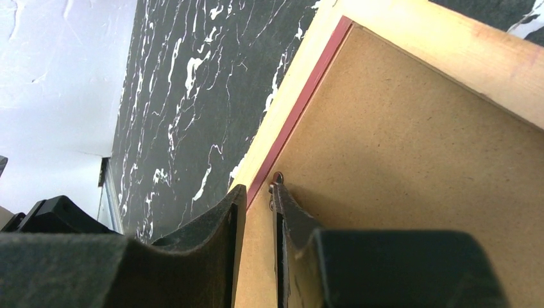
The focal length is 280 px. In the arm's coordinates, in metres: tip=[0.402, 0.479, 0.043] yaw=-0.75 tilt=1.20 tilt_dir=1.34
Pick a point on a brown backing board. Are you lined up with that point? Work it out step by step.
Brown backing board: at (407, 156)
Going straight down, the gripper lands at: (280, 188)
Offset right in the image: about 0.073 m
Offset up in the image: about 0.014 m
Image right, in the arm's axes = (cos(yaw), sin(yaw)) = (cos(-0.75), sin(-0.75)) = (0.732, -0.682)
Image up, in the arm's axes = (-sin(yaw), cos(yaw)) = (0.682, 0.732)
Move = offset right * image right + offset up * image up = 0.073 * (0.732, -0.682) + 0.014 * (0.682, 0.732) = (0.063, -0.040) m
Target = tip + move = (0.402, 0.479) + (0.063, -0.040) = (0.465, 0.439) m
Distance to move = sqrt(0.063^2 + (-0.040)^2) = 0.075 m
Lined up (within 0.02 m)? 0.075 >= 0.02, so no
